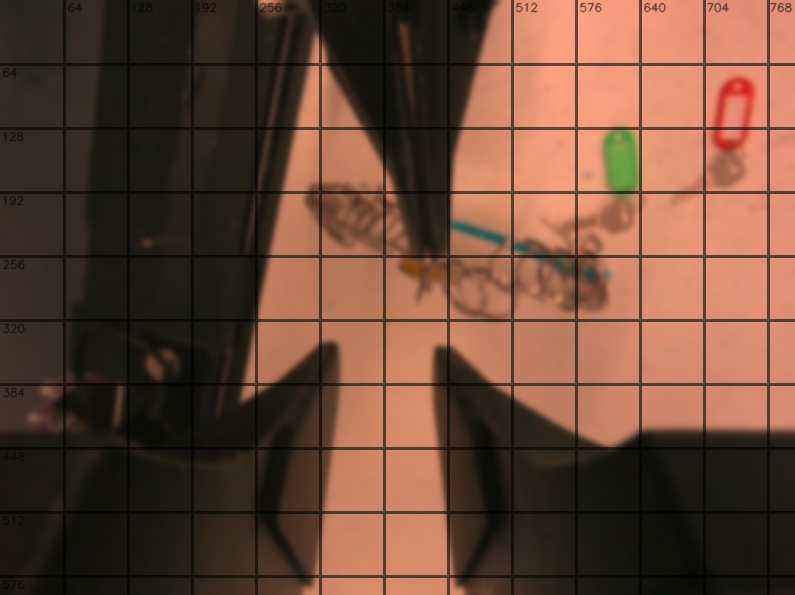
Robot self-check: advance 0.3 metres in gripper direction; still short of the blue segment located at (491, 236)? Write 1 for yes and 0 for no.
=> 0
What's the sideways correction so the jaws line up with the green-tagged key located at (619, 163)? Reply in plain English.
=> The off-center distance of the green-tagged key located at (619, 163) from the gripper centerline is 0.167 metres to the right.
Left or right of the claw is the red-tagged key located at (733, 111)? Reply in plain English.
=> To reach the red-tagged key located at (733, 111), the hand has to go right.
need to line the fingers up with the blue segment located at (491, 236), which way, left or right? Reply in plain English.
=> For alignment with the blue segment located at (491, 236), the direction of travel is right.
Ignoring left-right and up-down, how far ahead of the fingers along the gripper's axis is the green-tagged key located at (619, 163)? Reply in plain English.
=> The approach depth from the fingertips to the green-tagged key located at (619, 163) is about 0.222 metres.
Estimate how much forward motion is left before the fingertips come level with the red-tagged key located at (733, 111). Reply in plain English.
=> In the gripper's forward direction, the gap from the tips to the red-tagged key located at (733, 111) measures 0.238 metres.
